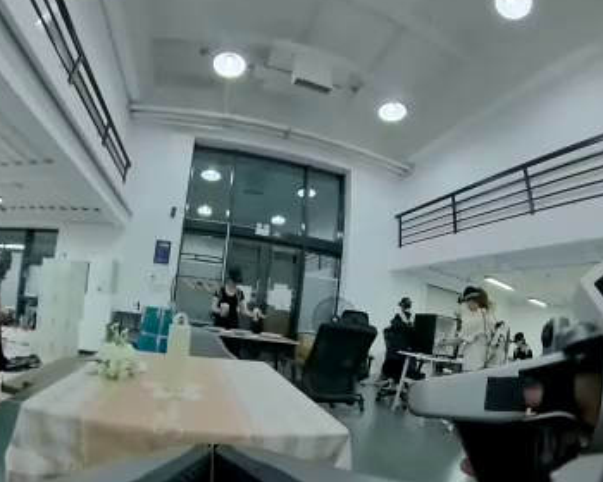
<question>which is nearer, the point at (x=331, y=336) or the point at (x=87, y=300)</question>
<answer>the point at (x=331, y=336)</answer>
<question>which is nearer, the point at (x=112, y=348) or the point at (x=321, y=224)</question>
<answer>the point at (x=112, y=348)</answer>
<question>which is nearer, the point at (x=93, y=288) or the point at (x=340, y=112)</question>
<answer>the point at (x=93, y=288)</answer>
